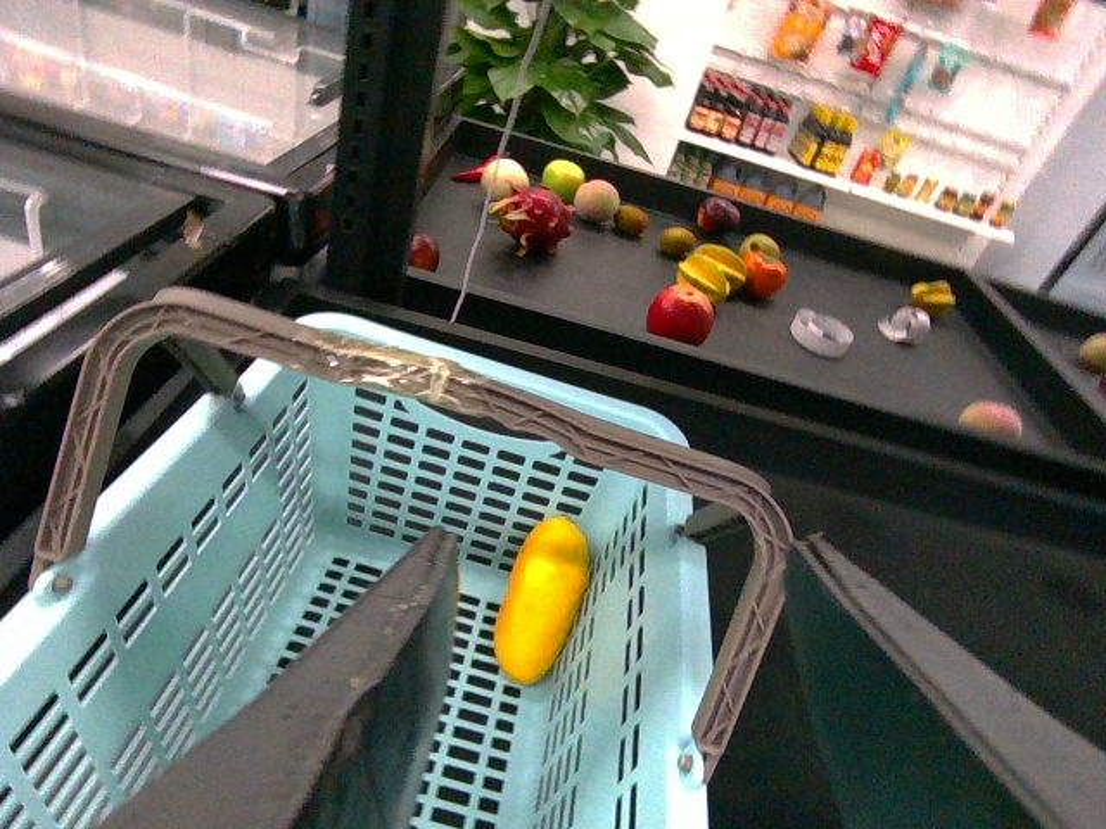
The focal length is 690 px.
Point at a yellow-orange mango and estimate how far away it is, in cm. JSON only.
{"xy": [541, 598], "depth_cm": 49.0}
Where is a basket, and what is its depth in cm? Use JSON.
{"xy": [676, 517], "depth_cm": 42.3}
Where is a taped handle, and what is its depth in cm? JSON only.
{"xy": [415, 372], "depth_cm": 24.6}
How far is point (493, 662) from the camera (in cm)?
52.2
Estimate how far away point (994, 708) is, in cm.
6.8
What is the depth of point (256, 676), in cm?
45.7
